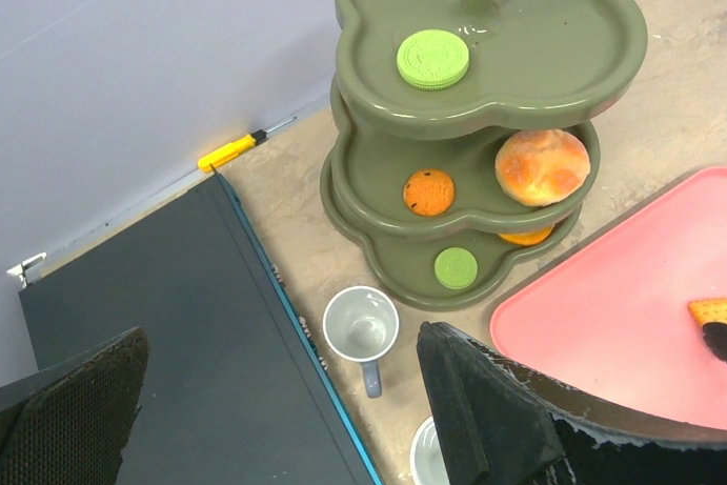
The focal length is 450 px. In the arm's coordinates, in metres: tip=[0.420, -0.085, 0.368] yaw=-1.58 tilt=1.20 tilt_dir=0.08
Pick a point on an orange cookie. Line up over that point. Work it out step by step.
Orange cookie: at (429, 189)
Going straight down, the gripper lands at: (374, 393)
Offset right in the picture ≈ 0.061 m
Offset up in the picture ≈ 0.156 m
Picture right, in the arm's axes = (cos(yaw), sin(yaw)) = (cos(-1.58), sin(-1.58)) = (-0.009, -1.000)
Picture up, in the arm's axes = (-sin(yaw), cos(yaw)) = (1.000, -0.009)
Move = offset right × picture right + offset up × picture up = 0.061 × (-0.009, -1.000) + 0.156 × (1.000, -0.009) = (0.155, -0.062) m
Target = tip + move = (0.420, -0.085) + (0.155, -0.062) = (0.575, -0.147) m
Length of the move = √(0.155² + (-0.062)²) = 0.167 m
Lined up before moving (within 0.02 m)? 0.167 ≥ 0.02, so no
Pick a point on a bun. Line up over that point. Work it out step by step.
Bun: at (544, 167)
Going straight down, the gripper lands at: (374, 393)
Offset right in the picture ≈ 0.143 m
Offset up in the picture ≈ 0.151 m
Picture right, in the arm's axes = (cos(yaw), sin(yaw)) = (cos(-1.58), sin(-1.58)) = (-0.009, -1.000)
Picture up, in the arm's axes = (-sin(yaw), cos(yaw)) = (1.000, -0.009)
Move = offset right × picture right + offset up × picture up = 0.143 × (-0.009, -1.000) + 0.151 × (1.000, -0.009) = (0.150, -0.144) m
Target = tip + move = (0.420, -0.085) + (0.150, -0.144) = (0.570, -0.229) m
Length of the move = √(0.150² + (-0.144)²) = 0.208 m
Lined up before moving (within 0.02 m)? 0.208 ≥ 0.02, so no
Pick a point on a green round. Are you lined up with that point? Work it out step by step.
Green round: at (432, 53)
Going straight down, the gripper lands at: (374, 393)
Offset right in the picture ≈ 0.064 m
Offset up in the picture ≈ 0.190 m
Picture right, in the arm's axes = (cos(yaw), sin(yaw)) = (cos(-1.58), sin(-1.58)) = (-0.009, -1.000)
Picture up, in the arm's axes = (-sin(yaw), cos(yaw)) = (1.000, -0.009)
Move = offset right × picture right + offset up × picture up = 0.064 × (-0.009, -1.000) + 0.190 × (1.000, -0.009) = (0.189, -0.066) m
Target = tip + move = (0.420, -0.085) + (0.189, -0.066) = (0.609, -0.151) m
Length of the move = √(0.189² + (-0.066)²) = 0.200 m
Lined up (within 0.02 m)? 0.200 ≥ 0.02, so no
